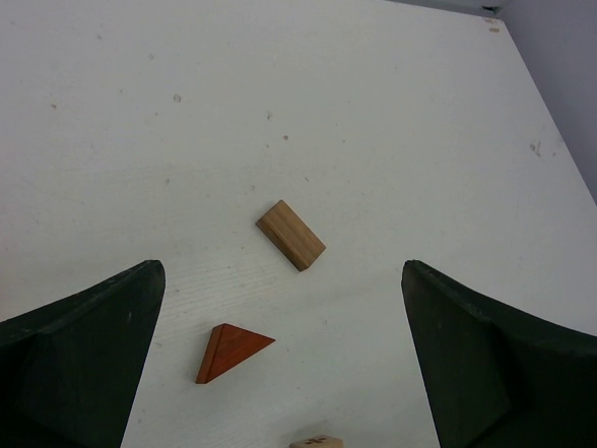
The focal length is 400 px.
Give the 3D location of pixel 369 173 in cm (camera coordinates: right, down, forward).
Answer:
(7.7, -5.6, 43.5)

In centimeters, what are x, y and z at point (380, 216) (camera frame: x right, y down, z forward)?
(8.7, -0.8, 42.1)

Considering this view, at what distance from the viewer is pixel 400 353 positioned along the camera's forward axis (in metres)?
0.38

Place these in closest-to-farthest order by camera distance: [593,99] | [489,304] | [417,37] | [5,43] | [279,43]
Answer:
[489,304]
[5,43]
[279,43]
[417,37]
[593,99]

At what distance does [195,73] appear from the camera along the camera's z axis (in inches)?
14.82

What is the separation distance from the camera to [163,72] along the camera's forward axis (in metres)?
0.36

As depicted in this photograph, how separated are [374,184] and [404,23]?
0.29 m

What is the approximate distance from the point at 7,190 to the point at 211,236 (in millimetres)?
146

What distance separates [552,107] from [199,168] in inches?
26.18

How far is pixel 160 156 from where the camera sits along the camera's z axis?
33.3 centimetres

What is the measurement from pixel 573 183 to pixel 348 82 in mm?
433

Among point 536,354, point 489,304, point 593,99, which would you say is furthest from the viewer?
point 593,99

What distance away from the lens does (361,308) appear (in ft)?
1.22

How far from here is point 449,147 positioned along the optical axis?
51.7 centimetres

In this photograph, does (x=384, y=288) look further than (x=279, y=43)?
No

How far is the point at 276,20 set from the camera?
451 mm

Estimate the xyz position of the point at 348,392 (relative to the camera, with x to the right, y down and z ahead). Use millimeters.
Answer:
(43, 144, 338)

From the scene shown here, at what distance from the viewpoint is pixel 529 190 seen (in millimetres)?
570

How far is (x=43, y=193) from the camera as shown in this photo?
0.28m

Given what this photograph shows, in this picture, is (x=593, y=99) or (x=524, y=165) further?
(x=593, y=99)

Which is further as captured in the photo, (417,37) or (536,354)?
(417,37)

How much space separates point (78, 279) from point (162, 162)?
11.4 centimetres

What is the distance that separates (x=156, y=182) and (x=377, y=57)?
34.3cm
